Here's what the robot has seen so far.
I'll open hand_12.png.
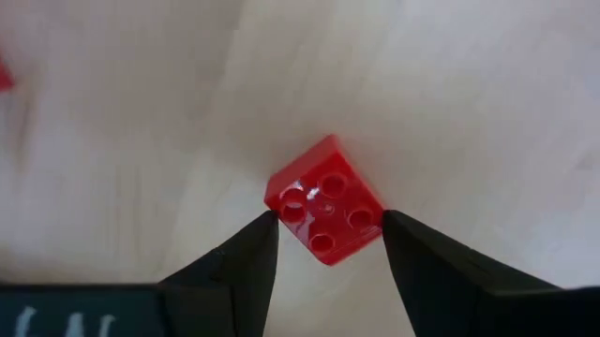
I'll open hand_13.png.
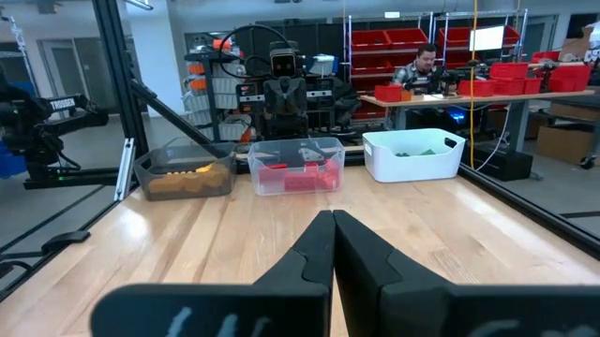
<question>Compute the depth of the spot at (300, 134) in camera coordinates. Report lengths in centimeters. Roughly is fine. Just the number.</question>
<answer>71</answer>
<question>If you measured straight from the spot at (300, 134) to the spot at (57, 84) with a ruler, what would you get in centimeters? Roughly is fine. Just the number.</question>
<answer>461</answer>
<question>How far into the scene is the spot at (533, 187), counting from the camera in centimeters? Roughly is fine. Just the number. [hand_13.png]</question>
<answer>241</answer>
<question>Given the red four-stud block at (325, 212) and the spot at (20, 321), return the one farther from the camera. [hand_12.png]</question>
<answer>red four-stud block at (325, 212)</answer>
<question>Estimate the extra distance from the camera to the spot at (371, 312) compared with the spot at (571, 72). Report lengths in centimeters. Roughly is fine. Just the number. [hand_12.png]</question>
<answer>4</answer>
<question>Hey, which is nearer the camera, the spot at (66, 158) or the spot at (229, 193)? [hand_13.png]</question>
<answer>spot at (229, 193)</answer>
